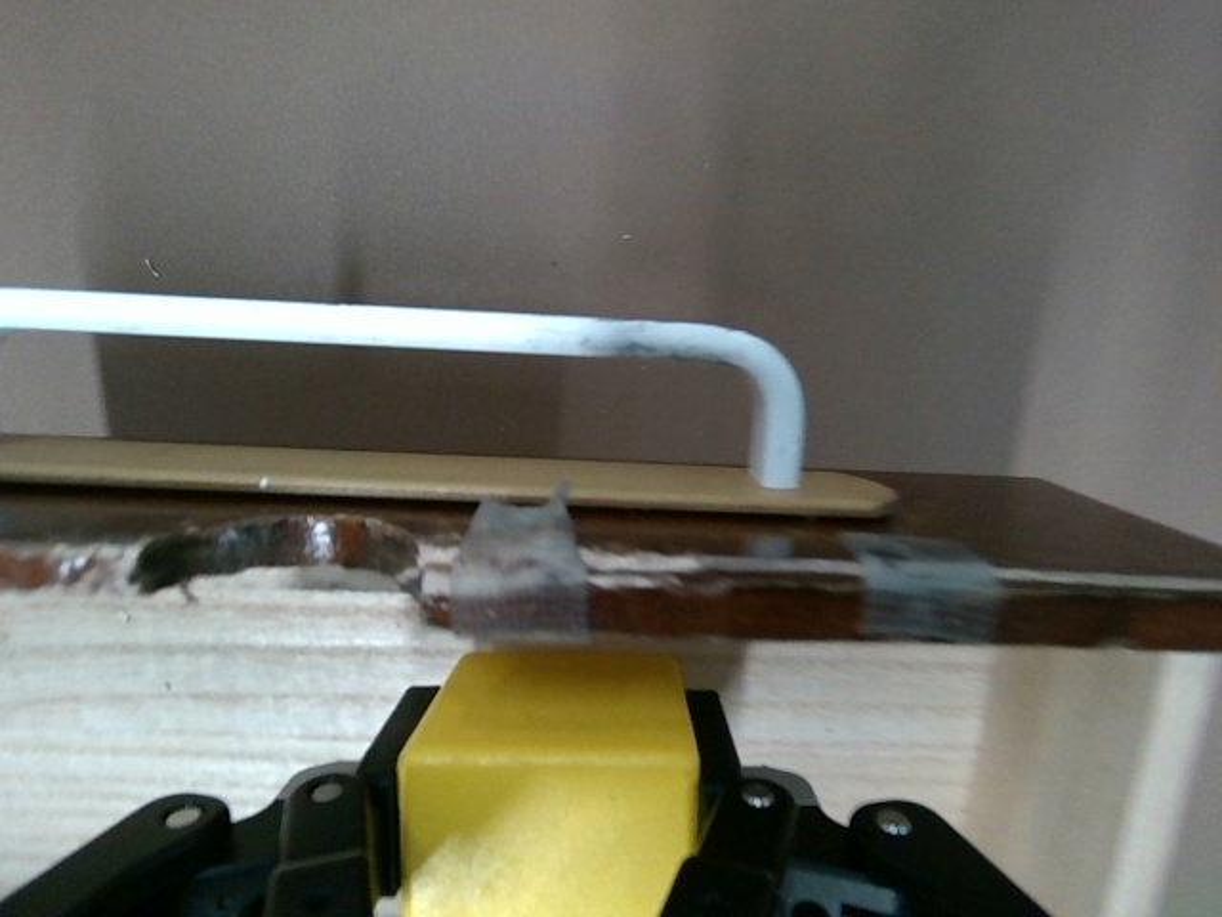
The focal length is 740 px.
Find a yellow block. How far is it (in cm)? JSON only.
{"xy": [548, 768], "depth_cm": 11.3}
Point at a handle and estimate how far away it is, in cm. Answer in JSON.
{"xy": [27, 310], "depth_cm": 13.7}
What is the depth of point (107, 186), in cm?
26.2
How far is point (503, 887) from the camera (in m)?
0.115
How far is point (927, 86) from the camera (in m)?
0.258
